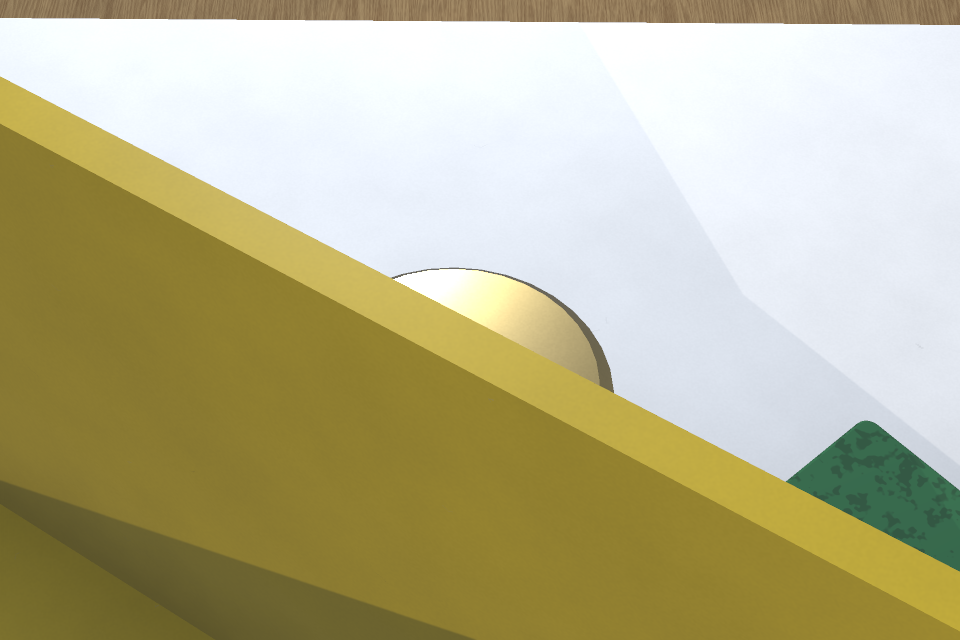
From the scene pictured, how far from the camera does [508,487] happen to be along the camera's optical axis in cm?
29.3

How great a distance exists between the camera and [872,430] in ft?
1.425

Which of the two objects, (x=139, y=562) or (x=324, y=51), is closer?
(x=139, y=562)

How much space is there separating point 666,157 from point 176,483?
0.229 m

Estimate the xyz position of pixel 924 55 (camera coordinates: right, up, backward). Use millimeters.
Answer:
(151, 90, -577)

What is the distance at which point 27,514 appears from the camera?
0.448 m

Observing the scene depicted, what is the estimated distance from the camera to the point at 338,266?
289mm

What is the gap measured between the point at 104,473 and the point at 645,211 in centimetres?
20.5

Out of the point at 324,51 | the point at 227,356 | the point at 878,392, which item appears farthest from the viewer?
the point at 324,51

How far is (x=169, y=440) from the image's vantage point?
36.2 centimetres

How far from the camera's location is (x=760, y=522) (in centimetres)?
25.7

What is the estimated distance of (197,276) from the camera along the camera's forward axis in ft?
1.003

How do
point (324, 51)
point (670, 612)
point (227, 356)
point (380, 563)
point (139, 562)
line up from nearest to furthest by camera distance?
point (670, 612), point (227, 356), point (380, 563), point (139, 562), point (324, 51)

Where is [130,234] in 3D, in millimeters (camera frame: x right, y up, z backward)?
(-64, 16, -310)

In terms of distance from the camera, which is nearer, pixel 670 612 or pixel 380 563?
pixel 670 612

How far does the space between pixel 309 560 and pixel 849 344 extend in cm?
20.2

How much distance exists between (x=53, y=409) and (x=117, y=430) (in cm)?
2.2

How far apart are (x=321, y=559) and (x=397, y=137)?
0.220 meters

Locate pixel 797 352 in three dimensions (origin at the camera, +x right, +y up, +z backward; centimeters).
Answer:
(9.3, -0.9, -49.5)

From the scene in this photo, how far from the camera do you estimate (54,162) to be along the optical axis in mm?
308

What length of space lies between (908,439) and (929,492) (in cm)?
5.5

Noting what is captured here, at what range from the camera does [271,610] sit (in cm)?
39.5

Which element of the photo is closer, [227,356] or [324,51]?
[227,356]
